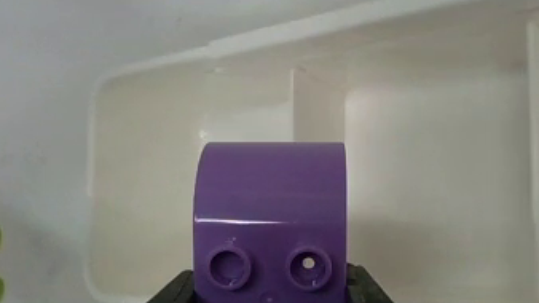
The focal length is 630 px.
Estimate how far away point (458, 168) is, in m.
0.232
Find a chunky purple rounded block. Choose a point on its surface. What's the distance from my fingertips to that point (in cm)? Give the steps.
Where the fingertips would meet: at (274, 282), depth ≈ 14.9 cm
Chunky purple rounded block: at (270, 200), depth ≈ 13.0 cm
Forward = object depth − fingertip depth = 13.0 − 14.9 = -1.9 cm
Right of the fingertips ≈ 0.0 cm
Down from the fingertips ≈ -1.9 cm
Straight-line distance = √(forward² + right² + down²) = √((-1.9)² + 0.0² + (-1.9)²) = 2.7 cm
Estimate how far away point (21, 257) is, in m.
0.405
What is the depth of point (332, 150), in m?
0.137
